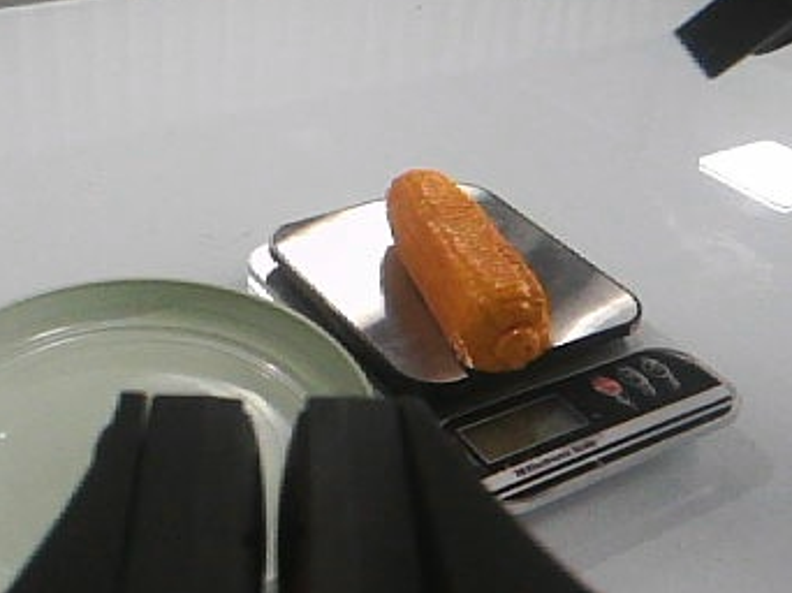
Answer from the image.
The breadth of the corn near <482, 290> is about 4.3 cm.
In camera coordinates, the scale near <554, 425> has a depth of 47.3 cm.
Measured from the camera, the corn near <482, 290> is 46.5 cm away.
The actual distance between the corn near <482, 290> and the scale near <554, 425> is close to 6.5 cm.
